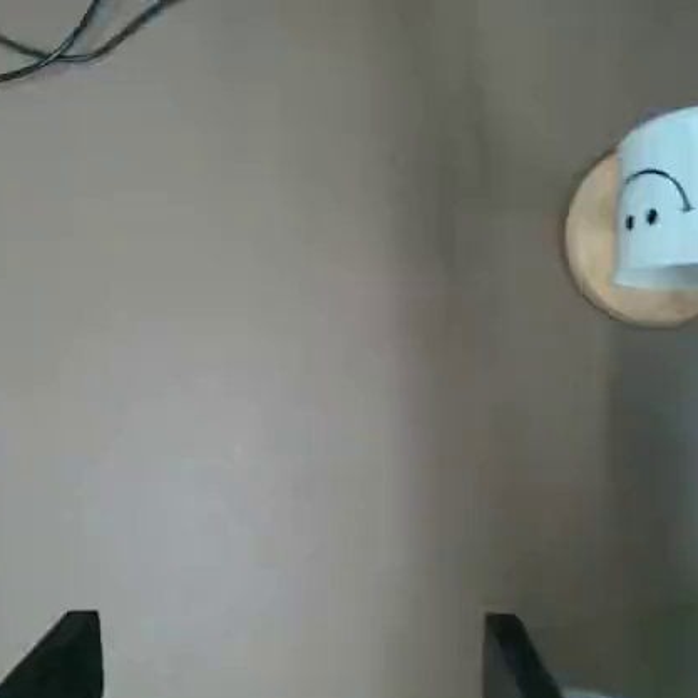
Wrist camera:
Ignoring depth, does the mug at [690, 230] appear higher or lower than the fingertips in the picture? higher
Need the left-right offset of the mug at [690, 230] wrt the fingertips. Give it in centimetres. right: 20.2 centimetres
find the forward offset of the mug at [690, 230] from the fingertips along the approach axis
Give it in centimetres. roughly 21.8 centimetres
